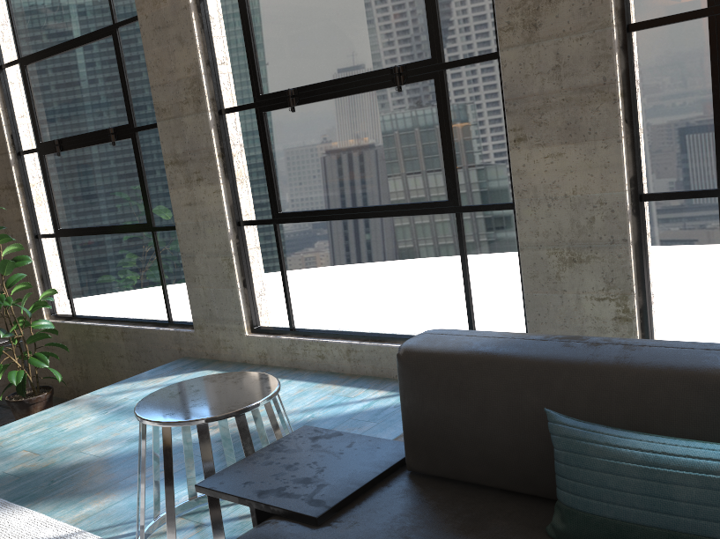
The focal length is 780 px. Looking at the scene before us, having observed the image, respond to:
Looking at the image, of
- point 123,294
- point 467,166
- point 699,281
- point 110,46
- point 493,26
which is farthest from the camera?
point 123,294

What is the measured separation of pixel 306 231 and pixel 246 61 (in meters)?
0.95

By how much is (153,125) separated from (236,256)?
99 centimetres

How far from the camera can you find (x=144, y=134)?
15.7 feet

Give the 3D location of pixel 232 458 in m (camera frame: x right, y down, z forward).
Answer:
(-0.45, 0.66, 2.70)

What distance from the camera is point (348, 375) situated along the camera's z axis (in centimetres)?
402

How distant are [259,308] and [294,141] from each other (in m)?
1.02

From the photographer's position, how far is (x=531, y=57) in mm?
3090

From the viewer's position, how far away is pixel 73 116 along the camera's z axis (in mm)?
5199

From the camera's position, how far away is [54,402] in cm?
590

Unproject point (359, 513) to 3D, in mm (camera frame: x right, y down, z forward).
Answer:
(-2, 538, 1717)

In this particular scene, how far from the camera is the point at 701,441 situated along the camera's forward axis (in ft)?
4.50

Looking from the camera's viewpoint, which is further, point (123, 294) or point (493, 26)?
point (123, 294)

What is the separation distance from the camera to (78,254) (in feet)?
18.1

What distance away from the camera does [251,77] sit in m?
4.11

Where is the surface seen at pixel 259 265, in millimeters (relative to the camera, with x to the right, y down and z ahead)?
(-567, -22, 4393)

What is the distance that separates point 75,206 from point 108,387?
63.0 inches

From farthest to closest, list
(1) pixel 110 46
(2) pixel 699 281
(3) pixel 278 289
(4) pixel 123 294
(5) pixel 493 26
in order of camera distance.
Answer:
(4) pixel 123 294 > (1) pixel 110 46 > (3) pixel 278 289 > (5) pixel 493 26 > (2) pixel 699 281

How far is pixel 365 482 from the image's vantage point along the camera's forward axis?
6.00ft

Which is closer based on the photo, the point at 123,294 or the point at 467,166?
the point at 467,166

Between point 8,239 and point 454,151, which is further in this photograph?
point 8,239

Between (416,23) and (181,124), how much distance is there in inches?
63.7

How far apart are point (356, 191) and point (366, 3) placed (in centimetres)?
87
